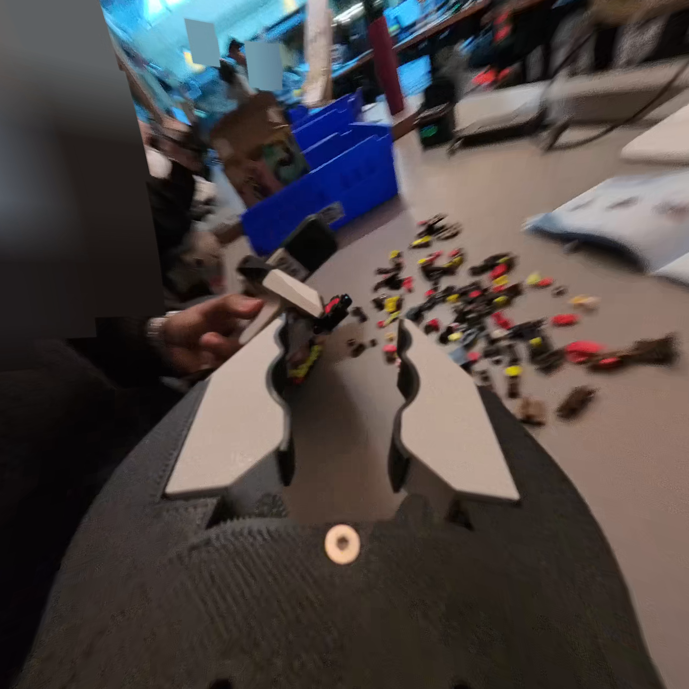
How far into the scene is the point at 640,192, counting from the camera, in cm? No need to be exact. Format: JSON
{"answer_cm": 26}
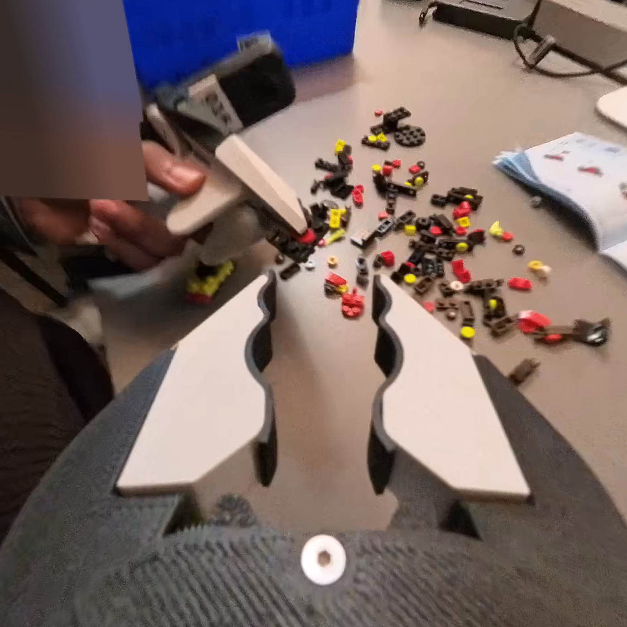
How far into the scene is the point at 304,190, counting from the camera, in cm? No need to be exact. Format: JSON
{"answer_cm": 34}
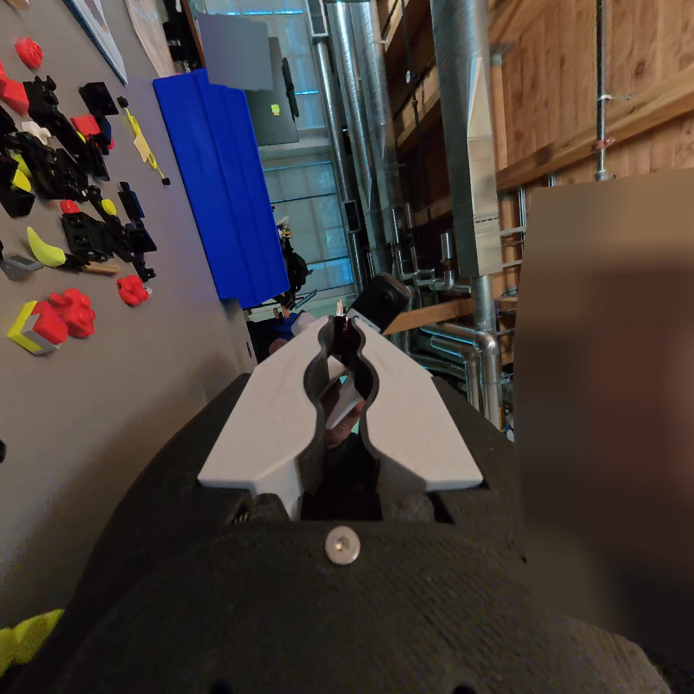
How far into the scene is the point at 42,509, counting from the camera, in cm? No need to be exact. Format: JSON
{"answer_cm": 9}
